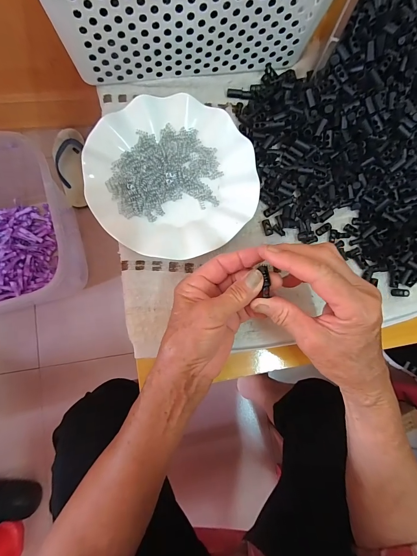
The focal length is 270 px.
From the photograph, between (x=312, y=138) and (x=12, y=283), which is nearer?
(x=312, y=138)

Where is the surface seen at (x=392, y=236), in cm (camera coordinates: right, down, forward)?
(21.5, -4.8, 32.1)

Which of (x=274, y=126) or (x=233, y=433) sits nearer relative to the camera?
(x=274, y=126)

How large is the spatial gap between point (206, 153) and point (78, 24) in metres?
0.161

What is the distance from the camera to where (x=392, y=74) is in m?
0.296

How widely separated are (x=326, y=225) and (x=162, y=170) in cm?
20.2

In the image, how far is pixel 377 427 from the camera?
24.3cm

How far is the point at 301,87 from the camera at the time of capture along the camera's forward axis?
0.310 metres

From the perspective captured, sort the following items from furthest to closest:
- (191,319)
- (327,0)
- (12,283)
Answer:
1. (12,283)
2. (327,0)
3. (191,319)

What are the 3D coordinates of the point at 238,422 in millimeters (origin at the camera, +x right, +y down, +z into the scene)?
(85, 407, 776)

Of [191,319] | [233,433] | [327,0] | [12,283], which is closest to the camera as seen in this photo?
[191,319]

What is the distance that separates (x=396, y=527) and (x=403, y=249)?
276 mm

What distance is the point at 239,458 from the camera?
77.0 cm

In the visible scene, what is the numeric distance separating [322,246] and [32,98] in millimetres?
826

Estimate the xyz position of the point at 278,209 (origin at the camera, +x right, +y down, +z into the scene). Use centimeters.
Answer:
(8.2, -8.0, 32.4)

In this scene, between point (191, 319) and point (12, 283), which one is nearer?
point (191, 319)

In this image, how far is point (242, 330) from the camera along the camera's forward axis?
30.6 centimetres

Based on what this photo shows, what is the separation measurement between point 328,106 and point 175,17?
17.8cm

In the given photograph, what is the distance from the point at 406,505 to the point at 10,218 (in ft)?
3.071

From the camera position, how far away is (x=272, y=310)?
0.240 metres

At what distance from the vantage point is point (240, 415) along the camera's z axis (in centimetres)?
76.4

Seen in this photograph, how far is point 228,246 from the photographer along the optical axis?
315 millimetres

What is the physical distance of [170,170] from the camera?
1.025 feet
